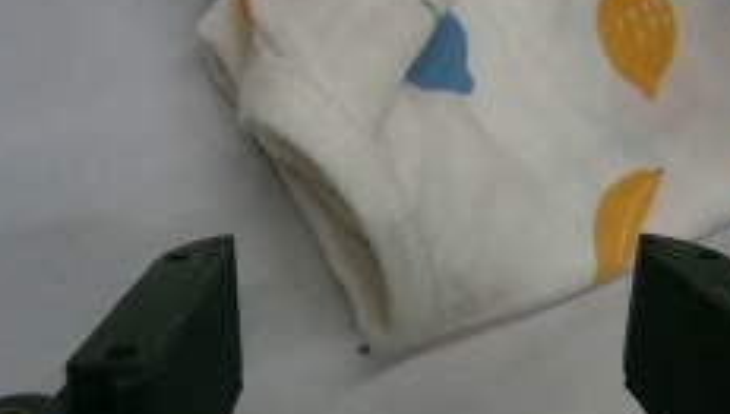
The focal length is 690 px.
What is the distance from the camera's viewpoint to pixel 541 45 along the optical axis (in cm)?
16.8

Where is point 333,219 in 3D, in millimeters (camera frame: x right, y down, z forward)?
(-6, 2, 131)

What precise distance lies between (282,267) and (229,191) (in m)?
0.017

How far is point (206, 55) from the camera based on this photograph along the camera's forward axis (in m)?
0.134

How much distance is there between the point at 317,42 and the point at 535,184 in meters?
0.059

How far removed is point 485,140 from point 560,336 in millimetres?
48

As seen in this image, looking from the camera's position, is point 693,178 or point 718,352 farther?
point 693,178

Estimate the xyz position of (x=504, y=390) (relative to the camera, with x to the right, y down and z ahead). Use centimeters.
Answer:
(2.9, 3.9, 14.3)

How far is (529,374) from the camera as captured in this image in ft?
0.482

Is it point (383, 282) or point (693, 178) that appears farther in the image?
point (693, 178)

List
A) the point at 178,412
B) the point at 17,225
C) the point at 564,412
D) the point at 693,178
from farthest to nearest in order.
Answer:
the point at 693,178, the point at 564,412, the point at 17,225, the point at 178,412

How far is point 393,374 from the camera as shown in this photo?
0.437 ft

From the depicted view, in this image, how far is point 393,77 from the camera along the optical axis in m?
0.128

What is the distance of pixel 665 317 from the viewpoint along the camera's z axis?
8.8 centimetres

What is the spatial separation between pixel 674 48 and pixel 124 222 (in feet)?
0.494

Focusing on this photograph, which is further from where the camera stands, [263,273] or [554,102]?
[554,102]

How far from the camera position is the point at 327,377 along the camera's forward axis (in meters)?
0.127

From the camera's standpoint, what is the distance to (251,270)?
0.418 ft

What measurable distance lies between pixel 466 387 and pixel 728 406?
0.224ft

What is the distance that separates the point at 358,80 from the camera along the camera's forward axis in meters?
0.123

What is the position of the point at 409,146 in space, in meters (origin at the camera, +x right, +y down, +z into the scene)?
(0.008, -0.011, 0.129)

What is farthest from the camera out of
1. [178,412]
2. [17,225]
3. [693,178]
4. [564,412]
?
[693,178]
